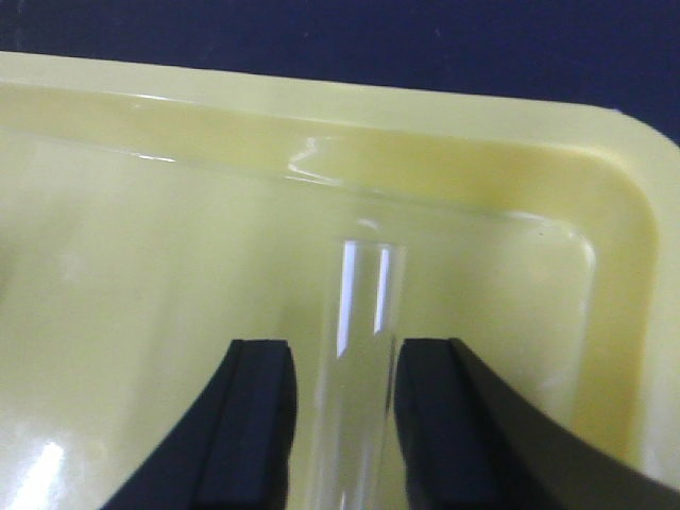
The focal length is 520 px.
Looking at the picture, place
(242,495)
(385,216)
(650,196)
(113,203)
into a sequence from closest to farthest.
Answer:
1. (242,495)
2. (650,196)
3. (385,216)
4. (113,203)

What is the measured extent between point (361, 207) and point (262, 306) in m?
0.05

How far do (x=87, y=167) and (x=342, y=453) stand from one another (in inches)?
6.55

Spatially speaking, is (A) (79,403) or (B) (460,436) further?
(A) (79,403)

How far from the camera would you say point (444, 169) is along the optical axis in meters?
0.17

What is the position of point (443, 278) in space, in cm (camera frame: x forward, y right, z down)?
(17.3, 3.4, 1.4)

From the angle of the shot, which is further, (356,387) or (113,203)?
(113,203)

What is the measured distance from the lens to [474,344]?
16.5 centimetres

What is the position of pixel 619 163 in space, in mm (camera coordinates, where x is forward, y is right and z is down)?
(140, 73, -20)

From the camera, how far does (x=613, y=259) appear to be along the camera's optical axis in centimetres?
15.0

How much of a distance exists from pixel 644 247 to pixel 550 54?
8.3cm

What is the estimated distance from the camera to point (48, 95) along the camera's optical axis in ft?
0.69

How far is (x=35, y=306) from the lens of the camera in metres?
0.22

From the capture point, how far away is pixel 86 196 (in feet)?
0.75

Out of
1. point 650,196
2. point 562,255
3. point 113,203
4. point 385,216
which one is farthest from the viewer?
point 113,203

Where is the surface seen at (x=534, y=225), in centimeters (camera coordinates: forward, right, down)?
(16.8, 6.1, -0.4)

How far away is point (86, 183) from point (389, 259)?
14.1 centimetres

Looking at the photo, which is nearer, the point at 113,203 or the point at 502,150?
the point at 502,150

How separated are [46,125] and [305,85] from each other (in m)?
0.13

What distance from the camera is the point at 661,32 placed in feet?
0.59

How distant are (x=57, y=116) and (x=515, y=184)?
18.7cm

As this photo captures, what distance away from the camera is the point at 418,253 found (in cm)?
17.7

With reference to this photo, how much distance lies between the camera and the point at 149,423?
18.8 cm
